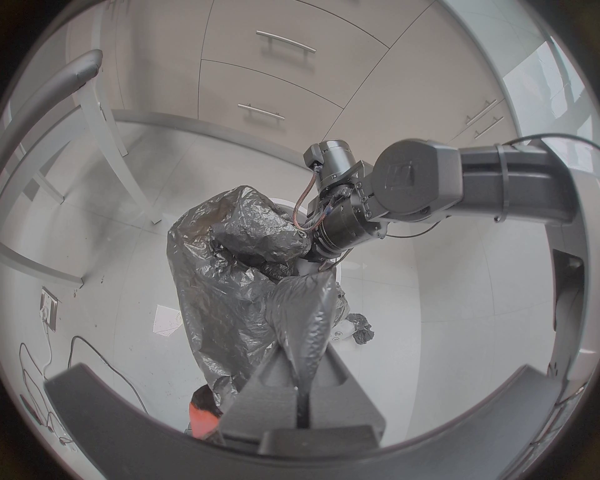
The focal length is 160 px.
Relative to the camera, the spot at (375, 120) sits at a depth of 0.41 meters.
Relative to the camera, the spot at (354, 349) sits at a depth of 0.51 meters.
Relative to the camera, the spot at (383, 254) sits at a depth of 0.73 meters.
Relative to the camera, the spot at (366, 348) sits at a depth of 0.53 meters.
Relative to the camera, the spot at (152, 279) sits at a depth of 0.34 meters.
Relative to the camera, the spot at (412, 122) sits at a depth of 0.38 meters.
